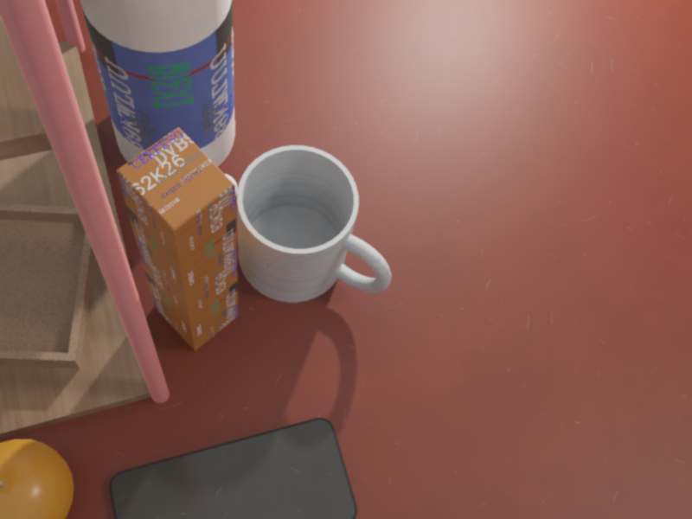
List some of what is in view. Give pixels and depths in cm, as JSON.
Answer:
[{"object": "box", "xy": [184, 234], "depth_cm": 41.9}]

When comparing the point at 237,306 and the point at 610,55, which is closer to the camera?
the point at 237,306

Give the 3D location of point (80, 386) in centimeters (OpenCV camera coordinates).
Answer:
(-17.1, 8.2, 55.3)

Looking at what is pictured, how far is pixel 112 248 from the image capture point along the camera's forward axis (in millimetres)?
340

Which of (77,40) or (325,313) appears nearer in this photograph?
(325,313)

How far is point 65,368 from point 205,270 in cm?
14.5

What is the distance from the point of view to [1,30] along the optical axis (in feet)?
0.913

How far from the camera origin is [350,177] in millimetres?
549

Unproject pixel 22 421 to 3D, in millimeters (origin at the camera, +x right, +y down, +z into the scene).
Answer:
(-204, 102, 540)

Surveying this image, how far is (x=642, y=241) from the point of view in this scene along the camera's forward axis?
0.652 metres

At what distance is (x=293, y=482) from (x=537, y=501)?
16.2 centimetres

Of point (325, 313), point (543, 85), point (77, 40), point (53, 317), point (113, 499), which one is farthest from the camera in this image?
point (543, 85)

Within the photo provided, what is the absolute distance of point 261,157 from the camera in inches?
21.58

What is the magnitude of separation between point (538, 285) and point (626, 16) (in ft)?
0.895

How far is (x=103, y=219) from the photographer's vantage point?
31.6 centimetres

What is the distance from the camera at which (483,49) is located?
2.323 ft

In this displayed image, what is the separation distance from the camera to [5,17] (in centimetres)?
21.1

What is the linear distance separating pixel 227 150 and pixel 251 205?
67mm
